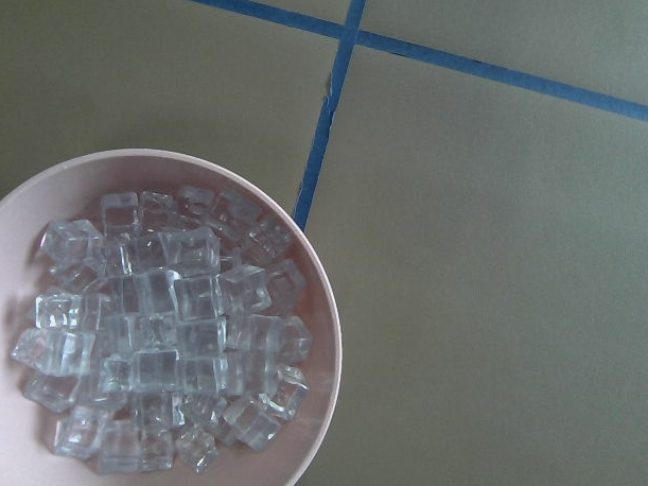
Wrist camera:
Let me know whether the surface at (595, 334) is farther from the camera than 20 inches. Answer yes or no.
No

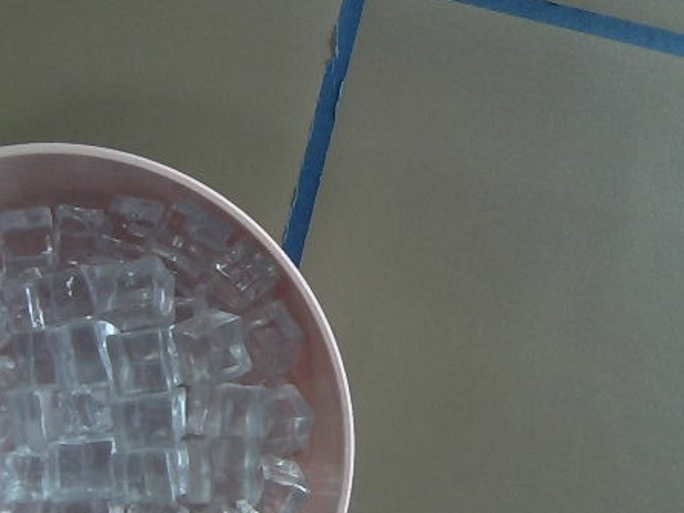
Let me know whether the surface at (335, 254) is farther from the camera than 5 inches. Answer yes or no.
Yes

